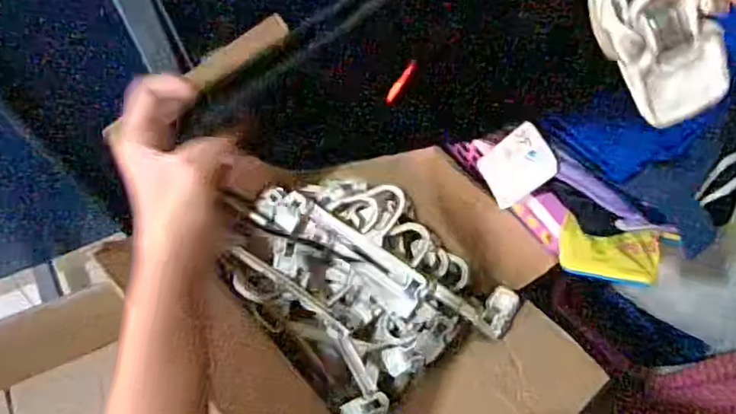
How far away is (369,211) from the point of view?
90.0 cm

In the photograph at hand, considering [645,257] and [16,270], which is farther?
[16,270]

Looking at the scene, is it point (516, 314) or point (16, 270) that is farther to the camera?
point (16, 270)

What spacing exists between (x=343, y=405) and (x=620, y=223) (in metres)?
0.391

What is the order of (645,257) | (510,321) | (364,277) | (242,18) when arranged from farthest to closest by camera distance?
(364,277)
(510,321)
(242,18)
(645,257)

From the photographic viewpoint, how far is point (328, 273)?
85.7 cm

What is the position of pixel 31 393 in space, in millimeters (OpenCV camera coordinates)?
(-732, 407, 1310)

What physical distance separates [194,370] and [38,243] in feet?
3.610

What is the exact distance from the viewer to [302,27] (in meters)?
0.677

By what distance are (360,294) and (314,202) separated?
0.145 m

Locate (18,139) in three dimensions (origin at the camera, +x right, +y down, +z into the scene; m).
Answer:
(-0.714, -0.138, 1.230)

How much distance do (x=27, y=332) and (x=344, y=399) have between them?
90.7 cm

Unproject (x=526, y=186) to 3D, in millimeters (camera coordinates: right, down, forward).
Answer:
(140, -19, 532)

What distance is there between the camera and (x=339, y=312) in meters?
0.859

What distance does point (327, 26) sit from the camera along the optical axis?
67.4 centimetres

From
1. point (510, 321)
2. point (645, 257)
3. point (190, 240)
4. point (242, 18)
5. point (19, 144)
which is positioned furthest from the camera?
point (19, 144)

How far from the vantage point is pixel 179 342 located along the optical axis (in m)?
0.379

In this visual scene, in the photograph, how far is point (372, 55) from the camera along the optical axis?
690 millimetres

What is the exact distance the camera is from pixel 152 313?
1.192 ft

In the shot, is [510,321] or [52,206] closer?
[510,321]

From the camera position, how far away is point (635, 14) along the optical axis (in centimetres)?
20.4

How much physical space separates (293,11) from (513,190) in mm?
320
